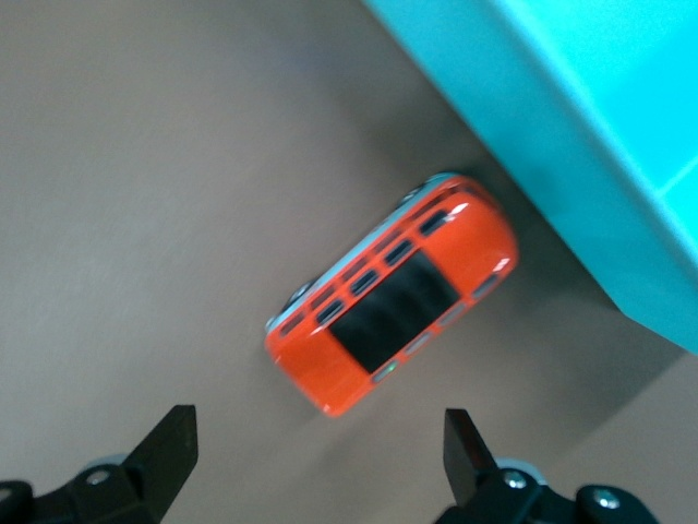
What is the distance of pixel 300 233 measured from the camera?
0.21m

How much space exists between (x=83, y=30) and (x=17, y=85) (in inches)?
1.56

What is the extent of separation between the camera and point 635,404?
0.25 metres

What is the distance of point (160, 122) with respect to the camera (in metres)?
0.20

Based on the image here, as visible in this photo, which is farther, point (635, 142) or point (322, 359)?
point (635, 142)

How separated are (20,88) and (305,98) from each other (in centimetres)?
13.0

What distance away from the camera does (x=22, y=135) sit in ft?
0.64

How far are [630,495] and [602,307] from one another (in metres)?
0.16

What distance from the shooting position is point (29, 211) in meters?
0.20

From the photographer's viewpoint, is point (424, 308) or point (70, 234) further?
point (70, 234)

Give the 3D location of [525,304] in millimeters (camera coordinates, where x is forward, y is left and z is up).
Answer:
(232, -96, -22)

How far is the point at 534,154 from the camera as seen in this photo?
168 mm

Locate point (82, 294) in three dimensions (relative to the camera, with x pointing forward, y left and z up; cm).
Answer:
(21.1, 13.5, -1.5)

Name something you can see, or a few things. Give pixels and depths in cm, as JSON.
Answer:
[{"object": "bus", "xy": [397, 296], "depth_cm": 16.8}, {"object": "box wall", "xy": [568, 141], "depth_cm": 13.3}]

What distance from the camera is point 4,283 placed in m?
0.21

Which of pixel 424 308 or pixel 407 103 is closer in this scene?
pixel 424 308

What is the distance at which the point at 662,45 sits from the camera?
0.699 ft

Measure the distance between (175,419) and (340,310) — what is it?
0.231ft
